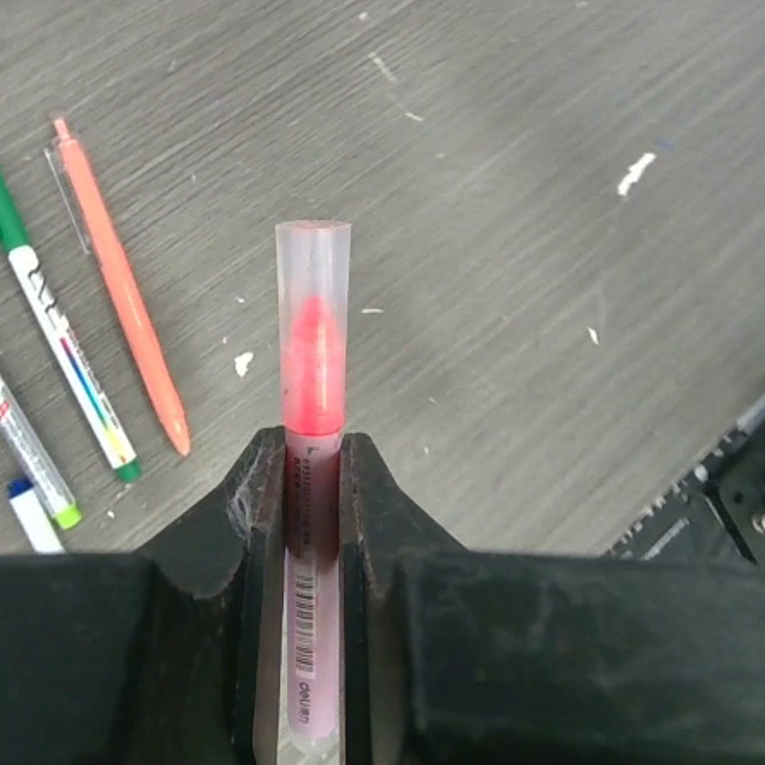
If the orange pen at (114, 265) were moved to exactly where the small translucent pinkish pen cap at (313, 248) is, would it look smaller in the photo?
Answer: No.
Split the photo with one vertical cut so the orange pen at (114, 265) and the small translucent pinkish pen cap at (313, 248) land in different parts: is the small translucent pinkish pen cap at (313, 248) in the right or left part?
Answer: Right.
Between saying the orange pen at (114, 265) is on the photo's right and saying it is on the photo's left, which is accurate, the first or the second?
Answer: The second.
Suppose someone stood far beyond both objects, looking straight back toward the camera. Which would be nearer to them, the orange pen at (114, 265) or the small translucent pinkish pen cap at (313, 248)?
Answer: The orange pen.
